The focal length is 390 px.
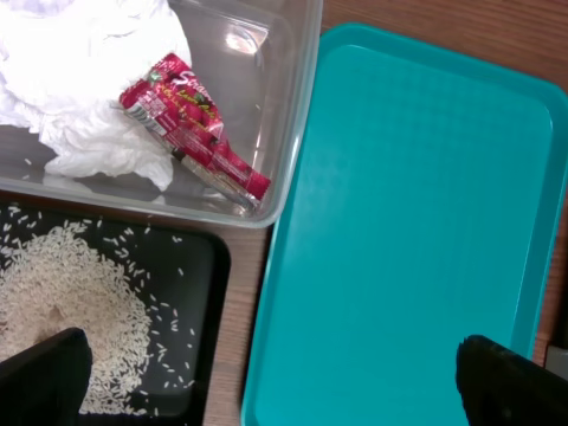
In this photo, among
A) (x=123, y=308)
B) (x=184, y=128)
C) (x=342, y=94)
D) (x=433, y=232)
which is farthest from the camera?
(x=433, y=232)

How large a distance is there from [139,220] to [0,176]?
0.104 meters

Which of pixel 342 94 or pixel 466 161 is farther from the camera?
pixel 466 161

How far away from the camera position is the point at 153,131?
0.292m

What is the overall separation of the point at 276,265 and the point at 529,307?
284 mm

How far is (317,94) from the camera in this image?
1.182 feet

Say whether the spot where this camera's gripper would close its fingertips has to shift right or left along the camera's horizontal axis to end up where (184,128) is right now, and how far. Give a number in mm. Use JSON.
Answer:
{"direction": "left", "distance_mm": 72}

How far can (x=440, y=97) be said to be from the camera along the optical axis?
0.390 meters

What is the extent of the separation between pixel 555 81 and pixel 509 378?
464mm

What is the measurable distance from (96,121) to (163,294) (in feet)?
0.505

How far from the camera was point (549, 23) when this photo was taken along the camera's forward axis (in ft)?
1.372

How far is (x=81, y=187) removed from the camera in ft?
0.977

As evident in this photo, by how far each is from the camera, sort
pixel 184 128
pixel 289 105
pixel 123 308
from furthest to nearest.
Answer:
pixel 123 308 > pixel 184 128 > pixel 289 105

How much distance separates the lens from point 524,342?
41.7 centimetres

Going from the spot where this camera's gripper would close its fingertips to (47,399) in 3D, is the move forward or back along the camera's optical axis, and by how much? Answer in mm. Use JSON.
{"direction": "back", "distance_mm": 17}

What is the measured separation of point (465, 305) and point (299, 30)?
323 millimetres

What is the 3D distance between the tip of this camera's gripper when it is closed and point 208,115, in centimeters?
23.2

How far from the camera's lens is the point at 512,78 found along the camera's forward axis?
1.307 ft

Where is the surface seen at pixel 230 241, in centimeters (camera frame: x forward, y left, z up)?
(34.8, 4.9, -2.6)

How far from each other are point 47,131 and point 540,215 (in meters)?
0.483

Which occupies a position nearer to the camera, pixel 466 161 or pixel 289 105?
pixel 289 105

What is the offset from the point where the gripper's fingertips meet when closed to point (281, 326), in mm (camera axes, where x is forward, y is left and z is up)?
(267, 0, -72)

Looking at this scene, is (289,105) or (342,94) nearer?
(289,105)

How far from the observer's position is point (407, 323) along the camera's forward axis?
0.394 metres

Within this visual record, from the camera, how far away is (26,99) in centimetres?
28.2

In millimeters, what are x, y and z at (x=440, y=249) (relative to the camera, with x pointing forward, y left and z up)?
(399, -161, -37)

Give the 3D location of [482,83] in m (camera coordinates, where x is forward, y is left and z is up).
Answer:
(0.400, -0.205, 0.134)
